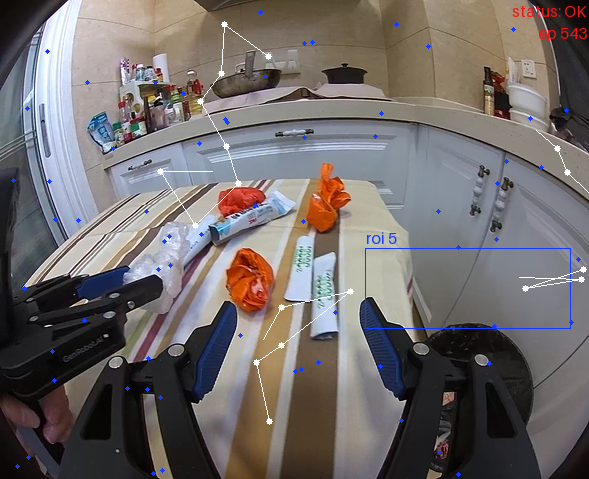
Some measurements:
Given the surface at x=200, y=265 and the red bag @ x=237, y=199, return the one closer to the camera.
The surface at x=200, y=265 sits closer.
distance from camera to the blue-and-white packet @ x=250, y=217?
27.9 centimetres from the camera.
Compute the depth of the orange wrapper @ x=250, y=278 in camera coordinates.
18.2 centimetres or so.
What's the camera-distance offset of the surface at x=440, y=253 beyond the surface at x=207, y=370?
I'd say 51.6 centimetres.
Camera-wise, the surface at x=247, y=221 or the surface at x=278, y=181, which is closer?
The surface at x=247, y=221 is closer.
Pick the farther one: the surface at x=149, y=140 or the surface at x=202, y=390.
The surface at x=149, y=140 lies farther out.
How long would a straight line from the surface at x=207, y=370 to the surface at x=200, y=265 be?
That's roughly 19.0 centimetres.
